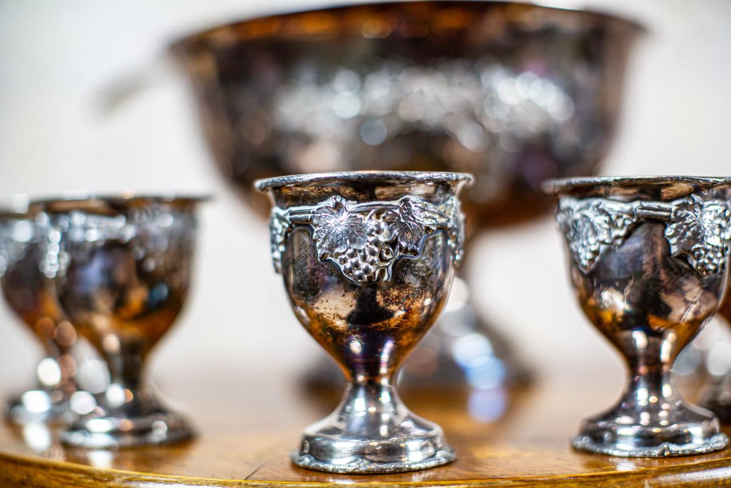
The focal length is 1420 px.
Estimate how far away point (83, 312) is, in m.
0.527
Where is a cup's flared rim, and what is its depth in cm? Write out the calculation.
Position in the image: (361, 177)
Opposite edges: (253, 183), (471, 175)
Apparent span = sqrt((471 - 253)**2 + (183 - 175)**2) = 218 px
Real span ~ 6.9 cm
Depth = focal length * real span / apparent span = 1420 * 6.9 / 218 = 44.9 cm
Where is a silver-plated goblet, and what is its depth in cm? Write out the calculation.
Position in the image: (368, 301)
Opposite edges: (363, 172), (374, 470)
Apparent span = sqrt((374 - 363)**2 + (470 - 172)**2) = 298 px
Real span ~ 9.6 cm
Depth = focal length * real span / apparent span = 1420 * 9.6 / 298 = 45.7 cm
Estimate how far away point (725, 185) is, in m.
0.465
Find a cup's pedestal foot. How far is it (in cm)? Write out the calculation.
Position in the image: (373, 451)
Opposite edges: (292, 455), (452, 449)
Apparent span = sqrt((452 - 292)**2 + (455 - 449)**2) = 160 px
Real span ~ 5.2 cm
Depth = focal length * real span / apparent span = 1420 * 5.2 / 160 = 46.1 cm
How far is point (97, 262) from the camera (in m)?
0.523
